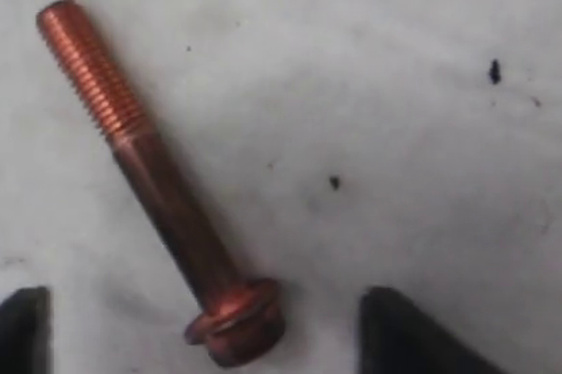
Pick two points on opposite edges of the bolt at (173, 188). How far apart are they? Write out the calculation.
Real span ~ 7.4 cm
Opposite edges: (95, 23), (254, 359)
Apparent span = sqrt((254 - 95)**2 + (359 - 23)**2) = 372 px
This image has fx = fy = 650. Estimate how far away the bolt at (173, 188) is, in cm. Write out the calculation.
Distance from the camera = focal length * real span / apparent span = 650 * 7.4 / 372 = 12.9 cm
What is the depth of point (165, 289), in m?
0.140
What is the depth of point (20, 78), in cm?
13.6
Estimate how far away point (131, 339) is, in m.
0.144
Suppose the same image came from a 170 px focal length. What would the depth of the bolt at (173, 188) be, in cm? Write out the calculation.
Distance from the camera = focal length * real span / apparent span = 170 * 7.4 / 372 = 3.4 cm
